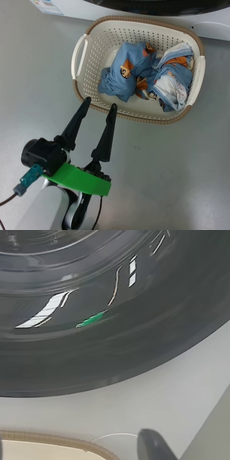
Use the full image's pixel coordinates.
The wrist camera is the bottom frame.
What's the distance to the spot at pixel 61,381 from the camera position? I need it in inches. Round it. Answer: Along the camera's viewing axis, the spot at pixel 61,381 is 14 in out.
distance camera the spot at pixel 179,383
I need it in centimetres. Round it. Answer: Looking through the camera, the spot at pixel 179,383 is about 44 cm away.
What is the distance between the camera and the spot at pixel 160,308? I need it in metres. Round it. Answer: The spot at pixel 160,308 sits 0.33 m from the camera.
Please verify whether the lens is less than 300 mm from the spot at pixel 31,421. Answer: no
